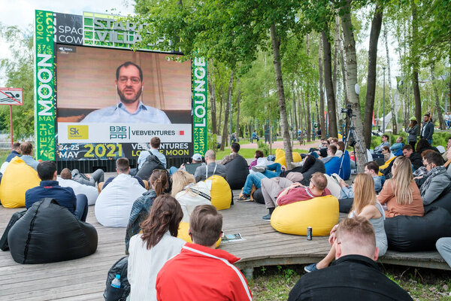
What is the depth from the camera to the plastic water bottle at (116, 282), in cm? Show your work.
Opposite edges: (117, 274), (117, 288)
Actual size parallel to the image plane ≈ 11.1 cm
Apparent size = 288 − 274 = 14 px
Focal length ≈ 370 px
Depth = focal length × actual size / apparent size = 370 × 11.1 / 14 = 293.4 cm
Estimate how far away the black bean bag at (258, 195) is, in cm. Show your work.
Opposite edges: (257, 188), (261, 204)
Actual size parallel to the image plane ≈ 33.0 cm
Apparent size = √((261 − 257)² + (204 − 188)²) = 16 px
Depth = focal length × actual size / apparent size = 370 × 33.0 / 16 = 763.1 cm
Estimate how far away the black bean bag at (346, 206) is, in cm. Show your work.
Opposite edges: (345, 198), (345, 213)
Actual size parallel to the image plane ≈ 26.8 cm
Apparent size = 213 − 198 = 15 px
Depth = focal length × actual size / apparent size = 370 × 26.8 / 15 = 661.1 cm
